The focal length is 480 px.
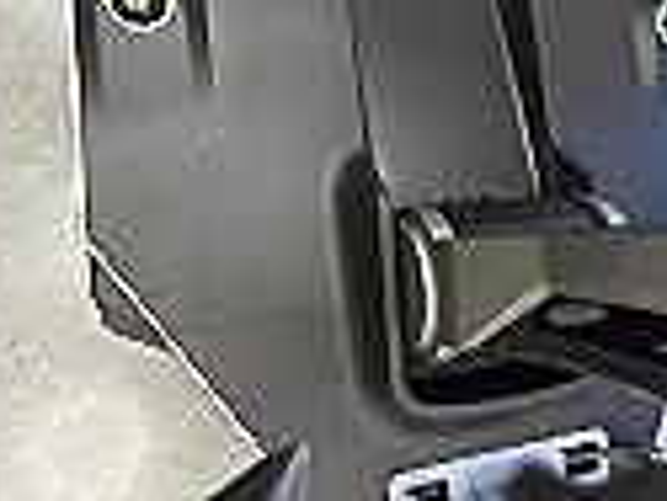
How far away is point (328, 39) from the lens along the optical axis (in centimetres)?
42.6

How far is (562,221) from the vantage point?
35.7 centimetres

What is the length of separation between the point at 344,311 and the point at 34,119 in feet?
1.702

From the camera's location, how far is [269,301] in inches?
15.44

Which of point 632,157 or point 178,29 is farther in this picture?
point 632,157

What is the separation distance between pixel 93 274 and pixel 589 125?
0.480 meters

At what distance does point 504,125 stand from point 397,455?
340mm

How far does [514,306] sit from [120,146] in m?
0.314

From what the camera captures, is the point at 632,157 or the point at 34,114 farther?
the point at 34,114

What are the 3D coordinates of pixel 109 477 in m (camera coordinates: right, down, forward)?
(-0.307, 0.313, 0.695)

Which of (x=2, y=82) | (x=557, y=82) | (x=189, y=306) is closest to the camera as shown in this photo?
(x=189, y=306)

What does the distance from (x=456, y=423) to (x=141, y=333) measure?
0.285 m

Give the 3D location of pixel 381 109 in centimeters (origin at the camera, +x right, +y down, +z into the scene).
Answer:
(4.7, -13.7, 46.6)

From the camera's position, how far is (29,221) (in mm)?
661

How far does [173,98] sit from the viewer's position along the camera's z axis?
0.398 meters

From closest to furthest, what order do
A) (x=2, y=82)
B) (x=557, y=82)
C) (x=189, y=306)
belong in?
(x=189, y=306)
(x=557, y=82)
(x=2, y=82)

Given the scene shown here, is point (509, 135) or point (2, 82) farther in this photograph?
point (2, 82)

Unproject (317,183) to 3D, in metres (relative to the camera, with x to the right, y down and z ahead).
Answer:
(-0.013, -0.056, 0.409)

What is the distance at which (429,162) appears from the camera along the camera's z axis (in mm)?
468

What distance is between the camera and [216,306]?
38.7 centimetres

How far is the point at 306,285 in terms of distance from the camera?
397 mm

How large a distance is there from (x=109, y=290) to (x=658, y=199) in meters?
0.538

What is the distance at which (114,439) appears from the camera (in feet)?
2.275
